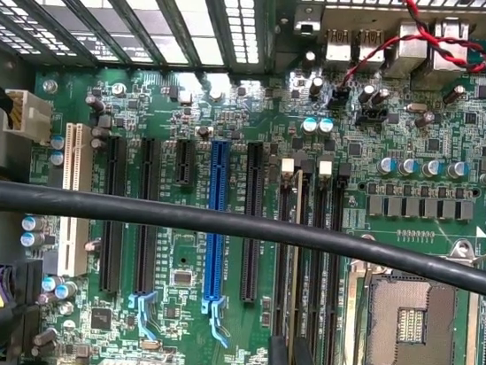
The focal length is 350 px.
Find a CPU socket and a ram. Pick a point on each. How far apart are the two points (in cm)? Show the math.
CPU socket: at (410, 323), depth ≈ 20.2 cm
Ram: at (291, 265), depth ≈ 20.3 cm
Offset across the image ≈ 7.8 cm
Depth offset = 20.3 − 20.2 = 0.1 cm
Distance = √(offset across the image² + depth offset²) = √(7.8² + 0.1²) = 7.8 cm
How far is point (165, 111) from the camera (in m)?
0.208
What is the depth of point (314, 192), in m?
0.203
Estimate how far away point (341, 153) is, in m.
0.205
